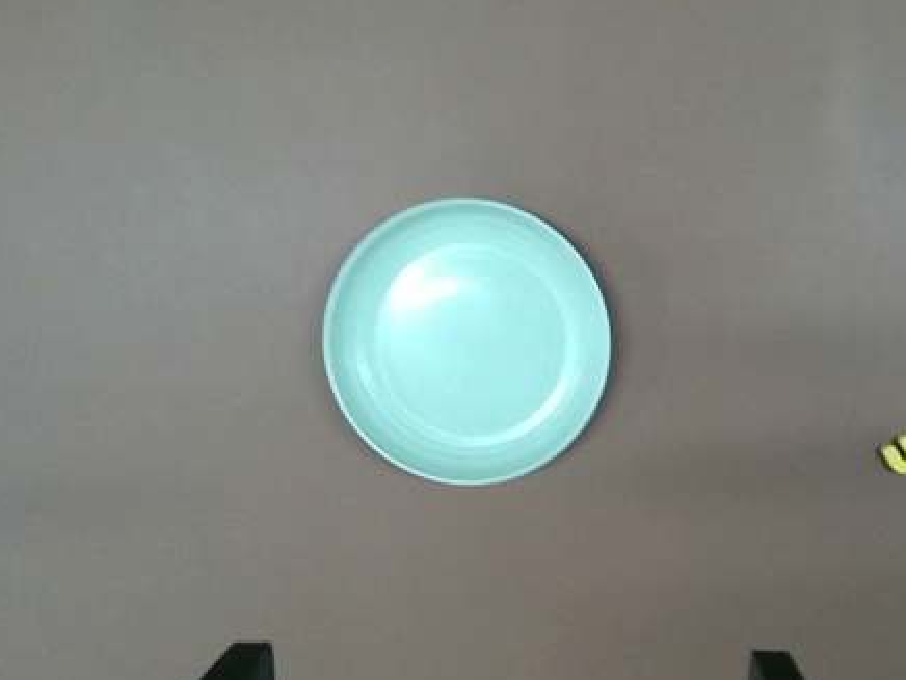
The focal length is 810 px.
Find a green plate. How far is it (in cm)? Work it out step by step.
Position in the image: (466, 333)
Edges: (467, 198), (467, 483)
Size in the image = 483 - 198 = 285 px
Actual size ~ 19.9 cm
Depth = focal length * actual size / size in the image = 810 * 19.9 / 285 = 56.6 cm
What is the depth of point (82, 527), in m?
0.60
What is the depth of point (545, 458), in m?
0.57
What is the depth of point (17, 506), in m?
0.60
